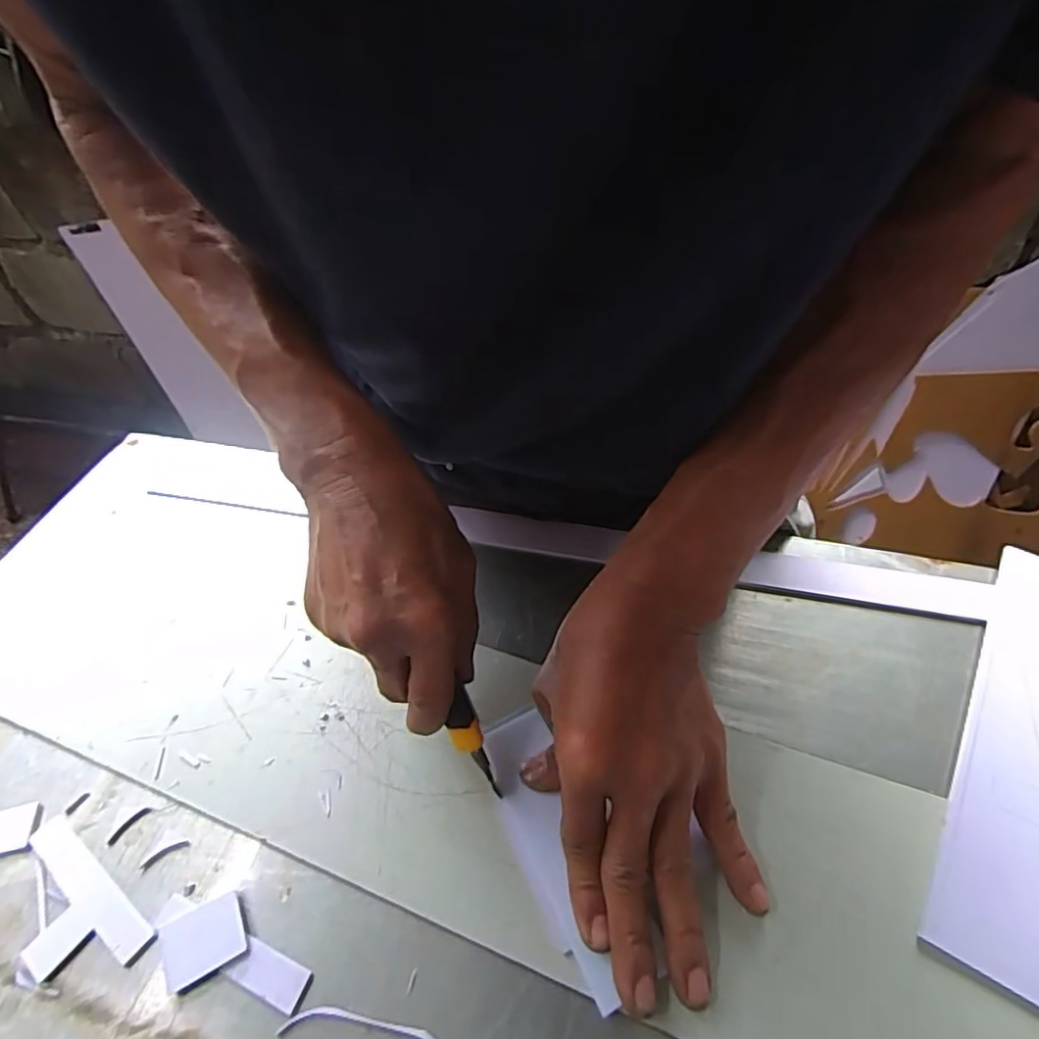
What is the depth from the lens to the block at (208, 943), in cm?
28.6
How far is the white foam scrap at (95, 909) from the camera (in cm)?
30.2
